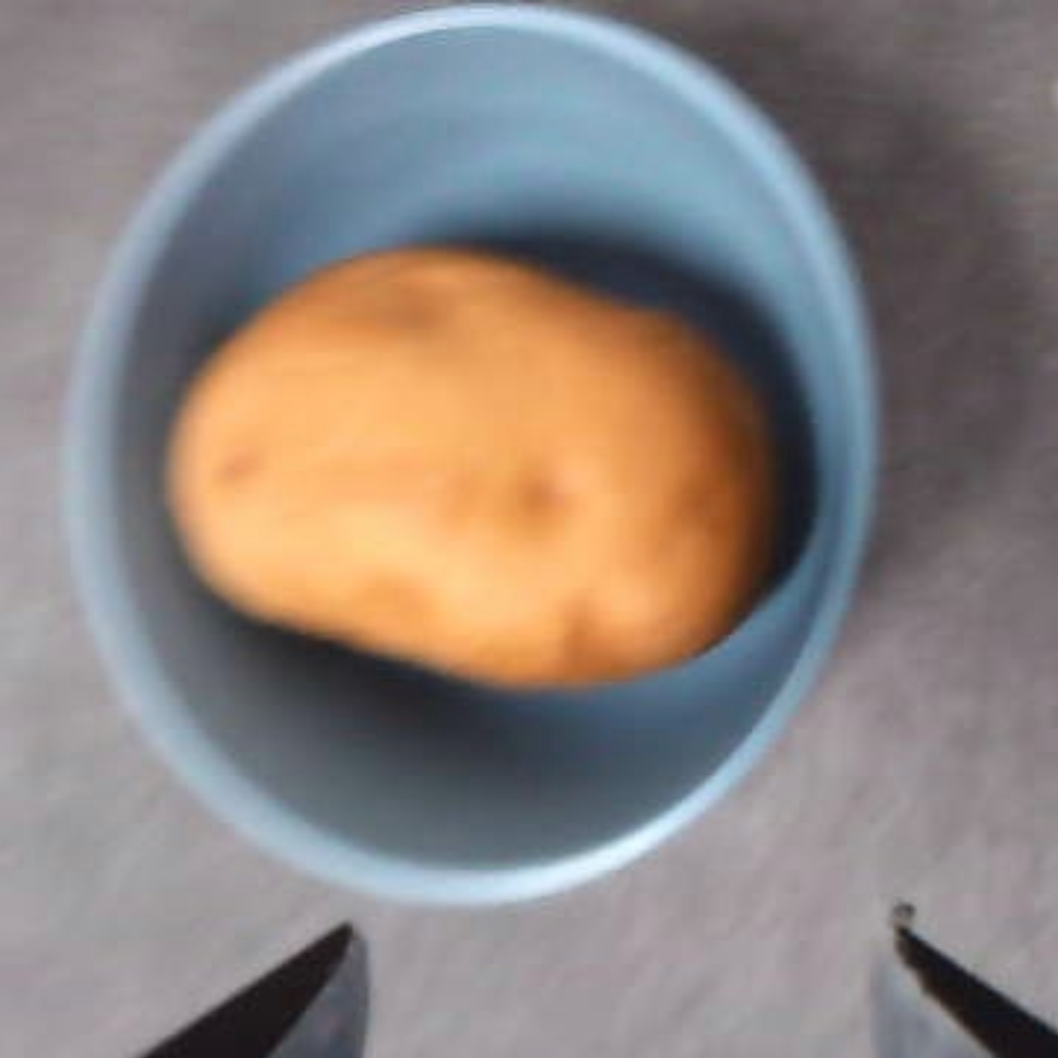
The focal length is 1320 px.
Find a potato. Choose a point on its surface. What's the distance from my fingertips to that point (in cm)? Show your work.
Where the fingertips would meet: at (633, 956), depth ~ 13.4 cm
Potato: at (468, 468), depth ~ 17.6 cm
Forward = object depth - fingertip depth = 17.6 - 13.4 = 4.2 cm
Right of the fingertips ~ -2.2 cm
Down from the fingertips ~ -5.7 cm
Total distance = sqrt(forward**2 + right**2 + down**2) = sqrt(4.2**2 + (-2.2)**2 + (-5.7)**2) = 7.4 cm
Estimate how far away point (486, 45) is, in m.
0.178
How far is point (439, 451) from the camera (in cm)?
17.6
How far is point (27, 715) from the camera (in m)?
0.272
